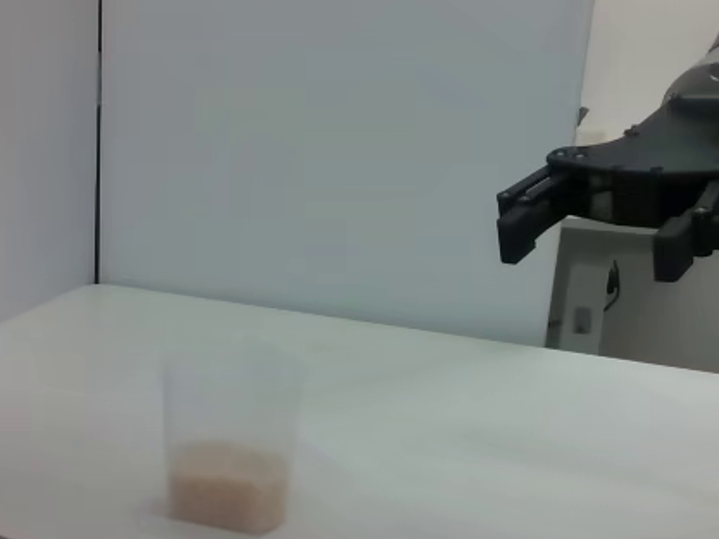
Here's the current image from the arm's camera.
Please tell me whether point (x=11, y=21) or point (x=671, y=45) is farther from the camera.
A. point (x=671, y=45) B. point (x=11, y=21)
A
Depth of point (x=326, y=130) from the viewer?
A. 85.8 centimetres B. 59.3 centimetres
A
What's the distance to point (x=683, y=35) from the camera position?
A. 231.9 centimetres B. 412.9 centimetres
A
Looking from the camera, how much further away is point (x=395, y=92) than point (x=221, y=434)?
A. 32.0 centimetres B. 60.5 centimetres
A
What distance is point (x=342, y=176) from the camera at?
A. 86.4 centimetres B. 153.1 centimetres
A
